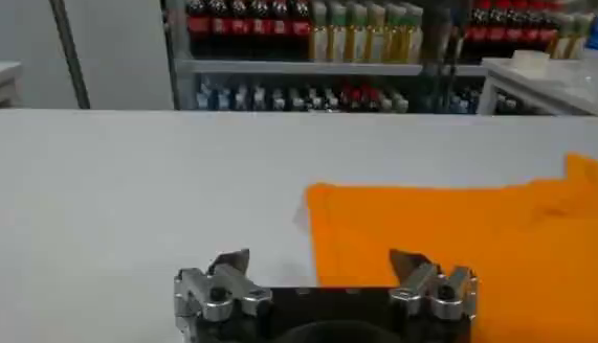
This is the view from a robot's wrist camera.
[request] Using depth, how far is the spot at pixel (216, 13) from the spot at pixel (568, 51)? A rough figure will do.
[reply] 139 centimetres
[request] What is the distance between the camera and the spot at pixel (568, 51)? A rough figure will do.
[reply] 138 centimetres
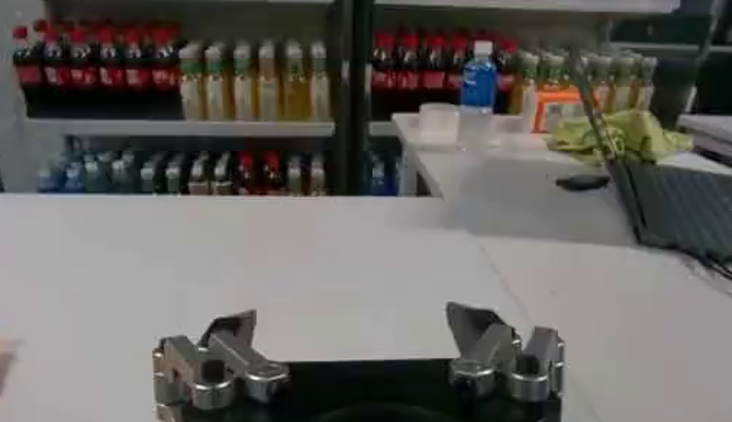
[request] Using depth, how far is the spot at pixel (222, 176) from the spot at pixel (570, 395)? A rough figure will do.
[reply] 122 centimetres
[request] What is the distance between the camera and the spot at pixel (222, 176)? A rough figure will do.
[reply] 140 centimetres
